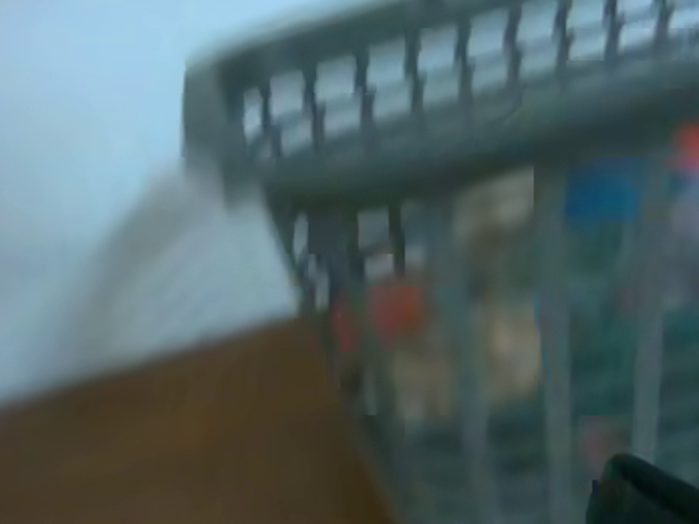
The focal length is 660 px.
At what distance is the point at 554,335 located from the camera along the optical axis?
243 mm

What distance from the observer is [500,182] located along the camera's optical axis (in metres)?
0.20

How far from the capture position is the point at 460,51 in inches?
17.79

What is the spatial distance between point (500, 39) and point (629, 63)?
0.10 m

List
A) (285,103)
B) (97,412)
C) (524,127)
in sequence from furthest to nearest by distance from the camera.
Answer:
(97,412), (285,103), (524,127)

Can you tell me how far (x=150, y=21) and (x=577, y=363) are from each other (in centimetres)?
43.4

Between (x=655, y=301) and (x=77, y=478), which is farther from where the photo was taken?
(x=77, y=478)

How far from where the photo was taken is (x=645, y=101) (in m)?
0.20

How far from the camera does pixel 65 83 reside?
52.5 cm

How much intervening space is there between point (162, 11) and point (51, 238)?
227mm

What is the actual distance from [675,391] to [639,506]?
0.688 ft

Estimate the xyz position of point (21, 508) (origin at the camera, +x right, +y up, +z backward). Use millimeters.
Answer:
(-254, -191, -479)

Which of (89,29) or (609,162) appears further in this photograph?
(89,29)

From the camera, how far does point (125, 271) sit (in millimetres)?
606

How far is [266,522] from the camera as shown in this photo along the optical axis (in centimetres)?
42.1

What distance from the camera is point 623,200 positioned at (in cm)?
21.6

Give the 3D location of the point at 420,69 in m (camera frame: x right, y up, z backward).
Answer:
(0.046, 0.130, -0.451)

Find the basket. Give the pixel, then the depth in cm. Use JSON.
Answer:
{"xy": [579, 303], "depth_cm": 23.7}
